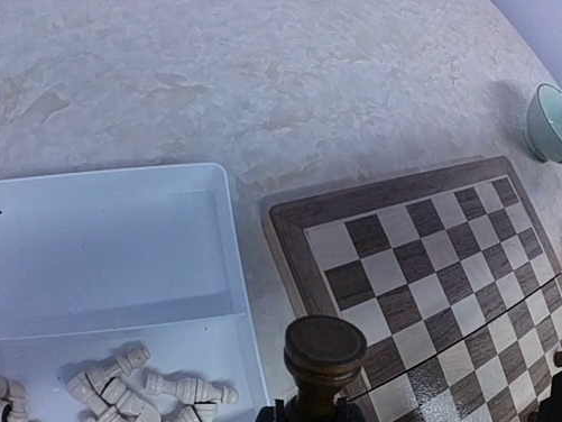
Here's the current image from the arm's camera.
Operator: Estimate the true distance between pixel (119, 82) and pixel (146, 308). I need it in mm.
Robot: ~195 mm
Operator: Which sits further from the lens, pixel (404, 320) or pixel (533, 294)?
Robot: pixel (533, 294)
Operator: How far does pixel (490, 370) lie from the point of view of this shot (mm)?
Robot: ~273 mm
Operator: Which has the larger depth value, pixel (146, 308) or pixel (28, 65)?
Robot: pixel (28, 65)
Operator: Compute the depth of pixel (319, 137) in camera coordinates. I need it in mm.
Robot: ~350 mm
